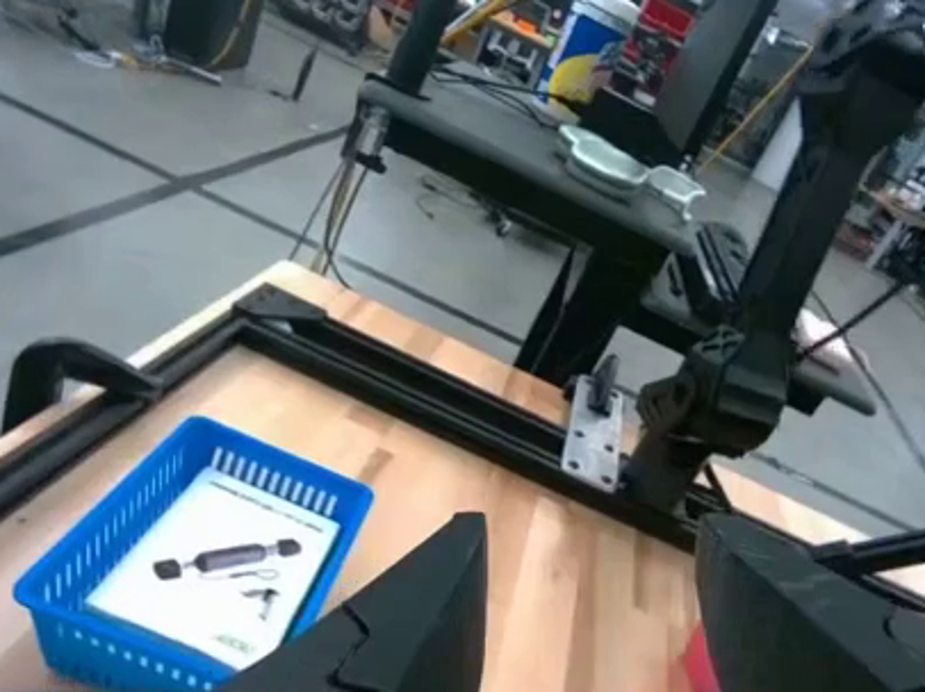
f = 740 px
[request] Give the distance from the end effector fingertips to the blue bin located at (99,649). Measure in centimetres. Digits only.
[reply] 28.8
